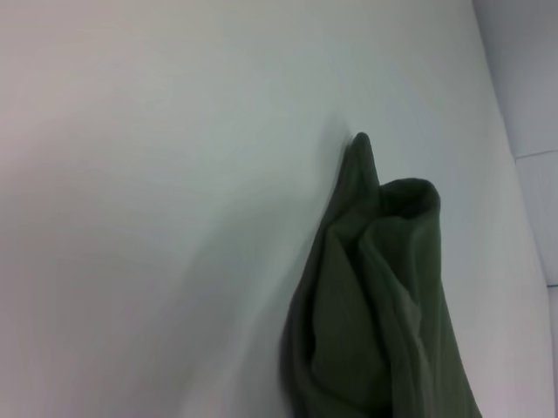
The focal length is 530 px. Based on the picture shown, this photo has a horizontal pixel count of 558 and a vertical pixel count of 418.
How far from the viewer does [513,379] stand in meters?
0.672

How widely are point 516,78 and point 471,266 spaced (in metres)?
0.512

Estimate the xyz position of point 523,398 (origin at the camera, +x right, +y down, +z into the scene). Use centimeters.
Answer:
(33.6, 25.0, 71.8)

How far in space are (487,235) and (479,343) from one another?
0.597 feet

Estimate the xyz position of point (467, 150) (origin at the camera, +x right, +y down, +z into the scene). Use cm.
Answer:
(23.6, -7.5, 64.8)

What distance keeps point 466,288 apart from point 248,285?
34.4cm

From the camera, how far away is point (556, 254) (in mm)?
1155

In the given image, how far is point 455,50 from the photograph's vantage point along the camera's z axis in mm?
687

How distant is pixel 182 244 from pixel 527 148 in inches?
37.55

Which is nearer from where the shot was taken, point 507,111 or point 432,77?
point 432,77

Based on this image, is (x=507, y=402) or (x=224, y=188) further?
(x=507, y=402)

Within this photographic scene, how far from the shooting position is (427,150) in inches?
19.32

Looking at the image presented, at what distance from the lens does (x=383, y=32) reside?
43.7cm

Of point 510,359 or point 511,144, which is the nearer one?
point 510,359

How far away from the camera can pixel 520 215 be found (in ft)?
3.252

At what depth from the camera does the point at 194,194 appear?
0.730ft

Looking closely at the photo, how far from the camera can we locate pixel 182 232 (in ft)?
0.706
